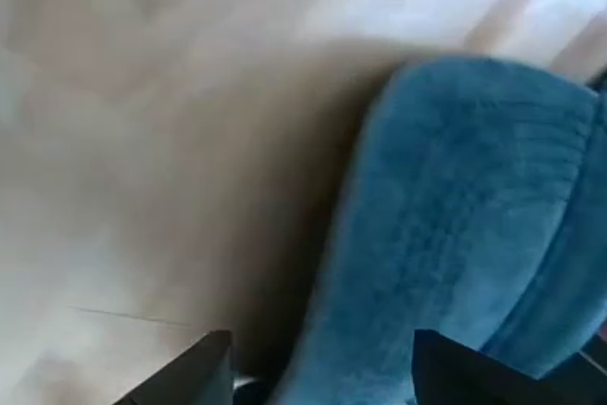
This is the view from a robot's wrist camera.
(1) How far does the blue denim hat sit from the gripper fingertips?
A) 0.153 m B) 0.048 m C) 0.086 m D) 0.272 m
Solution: C
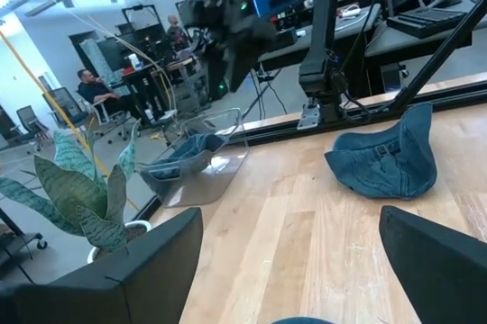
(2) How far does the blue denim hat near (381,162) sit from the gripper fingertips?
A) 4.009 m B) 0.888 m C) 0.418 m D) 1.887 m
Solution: C
